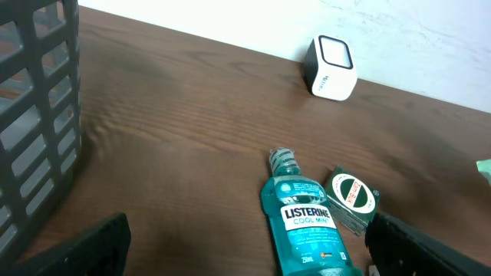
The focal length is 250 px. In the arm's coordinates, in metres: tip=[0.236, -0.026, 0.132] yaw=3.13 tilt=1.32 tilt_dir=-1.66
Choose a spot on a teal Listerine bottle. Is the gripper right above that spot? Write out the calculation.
Teal Listerine bottle: at (304, 222)
Spot straight below the gripper: below the picture
Gap right in the picture ≈ 0.091 m
Gap up in the picture ≈ 0.075 m
Picture right, in the arm's axes = (cos(yaw), sin(yaw)) = (cos(3.13), sin(3.13)) = (-1.000, 0.012)
Picture up, in the arm's axes = (-sin(yaw), cos(yaw)) = (-0.012, -1.000)
Move = gap right × picture right + gap up × picture up = 0.091 × (-1.000, 0.012) + 0.075 × (-0.012, -1.000) = (-0.092, -0.074) m
Target = tip + move = (0.236, -0.026) + (-0.092, -0.074) = (0.144, -0.100) m
Distance to move = √((-0.092)² + (-0.074)²) = 0.118 m
Lined up (within 0.02 m)? 0.118 ≥ 0.02, so no
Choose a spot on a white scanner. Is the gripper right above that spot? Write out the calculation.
White scanner: at (330, 67)
Spot straight below the gripper: below the picture
Gap right in the picture ≈ 0.185 m
Gap up in the picture ≈ 0.394 m
Picture right, in the arm's axes = (cos(yaw), sin(yaw)) = (cos(3.13), sin(3.13)) = (-1.000, 0.012)
Picture up, in the arm's axes = (-sin(yaw), cos(yaw)) = (-0.012, -1.000)
Move = gap right × picture right + gap up × picture up = 0.185 × (-1.000, 0.012) + 0.394 × (-0.012, -1.000) = (-0.190, -0.392) m
Target = tip + move = (0.236, -0.026) + (-0.190, -0.392) = (0.046, -0.418) m
Distance to move = √((-0.190)² + (-0.392)²) = 0.436 m
Lined up (within 0.02 m)? 0.436 ≥ 0.02, so no
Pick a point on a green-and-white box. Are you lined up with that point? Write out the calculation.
Green-and-white box: at (352, 197)
Spot straight below the gripper: below the picture
Gap right in the picture ≈ 0.167 m
Gap up in the picture ≈ 0.126 m
Picture right, in the arm's axes = (cos(yaw), sin(yaw)) = (cos(3.13), sin(3.13)) = (-1.000, 0.012)
Picture up, in the arm's axes = (-sin(yaw), cos(yaw)) = (-0.012, -1.000)
Move = gap right × picture right + gap up × picture up = 0.167 × (-1.000, 0.012) + 0.126 × (-0.012, -1.000) = (-0.169, -0.124) m
Target = tip + move = (0.236, -0.026) + (-0.169, -0.124) = (0.067, -0.150) m
Distance to move = √((-0.169)² + (-0.124)²) = 0.210 m
Lined up (within 0.02 m)? 0.210 ≥ 0.02, so no
